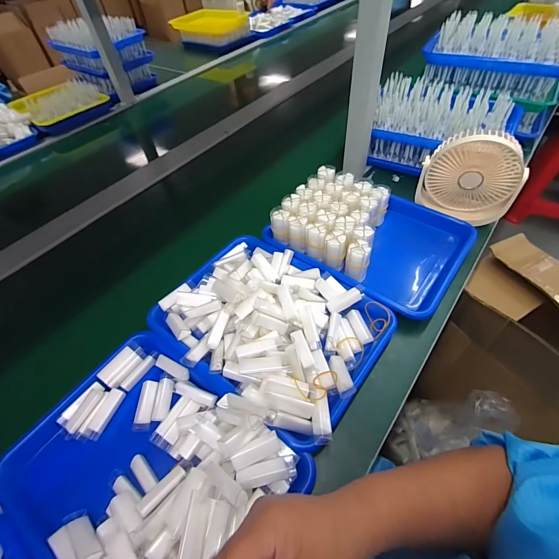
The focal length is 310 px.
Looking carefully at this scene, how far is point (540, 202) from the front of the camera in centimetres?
148.0

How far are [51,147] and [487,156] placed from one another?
1225 millimetres

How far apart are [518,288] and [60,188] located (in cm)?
148.6

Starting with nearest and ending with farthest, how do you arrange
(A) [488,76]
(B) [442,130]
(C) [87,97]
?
1. (B) [442,130]
2. (A) [488,76]
3. (C) [87,97]

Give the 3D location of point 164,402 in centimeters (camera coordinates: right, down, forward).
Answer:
(-15.8, 17.0, 42.6)

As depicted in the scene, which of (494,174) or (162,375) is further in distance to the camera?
(494,174)

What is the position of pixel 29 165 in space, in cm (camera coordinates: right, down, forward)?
(-81.7, -37.1, 101.0)

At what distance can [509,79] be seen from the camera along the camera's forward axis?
2.371 ft

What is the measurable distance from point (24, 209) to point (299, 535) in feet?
4.46

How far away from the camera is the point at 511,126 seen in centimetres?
64.5

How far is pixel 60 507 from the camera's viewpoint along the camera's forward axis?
35.8cm

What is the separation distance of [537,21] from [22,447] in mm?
1296

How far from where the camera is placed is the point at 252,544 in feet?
0.61

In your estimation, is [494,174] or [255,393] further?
[494,174]

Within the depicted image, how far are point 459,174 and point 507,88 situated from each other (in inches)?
15.94

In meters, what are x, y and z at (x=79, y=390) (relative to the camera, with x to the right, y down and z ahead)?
(-0.276, 0.153, 0.426)

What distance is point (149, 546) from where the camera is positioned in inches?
11.83

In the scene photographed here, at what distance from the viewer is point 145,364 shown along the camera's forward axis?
0.46 meters

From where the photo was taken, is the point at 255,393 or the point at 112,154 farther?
the point at 112,154

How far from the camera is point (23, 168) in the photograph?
998mm

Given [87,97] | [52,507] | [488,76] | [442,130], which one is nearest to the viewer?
[52,507]

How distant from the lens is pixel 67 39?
1.11m

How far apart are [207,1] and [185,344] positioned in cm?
191.1
